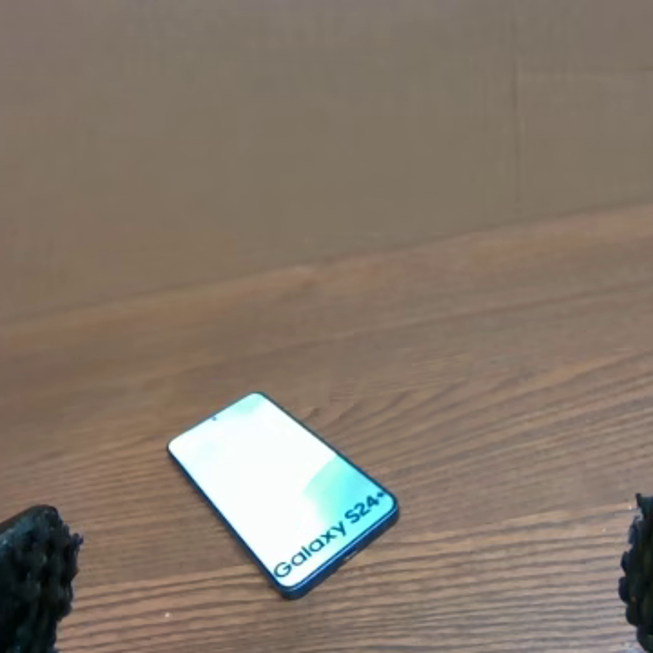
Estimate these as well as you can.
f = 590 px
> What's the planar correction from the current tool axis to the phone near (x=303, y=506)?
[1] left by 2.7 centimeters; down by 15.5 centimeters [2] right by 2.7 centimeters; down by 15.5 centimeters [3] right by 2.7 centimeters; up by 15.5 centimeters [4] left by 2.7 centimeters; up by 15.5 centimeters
1
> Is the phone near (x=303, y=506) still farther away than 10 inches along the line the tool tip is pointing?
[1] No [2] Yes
1
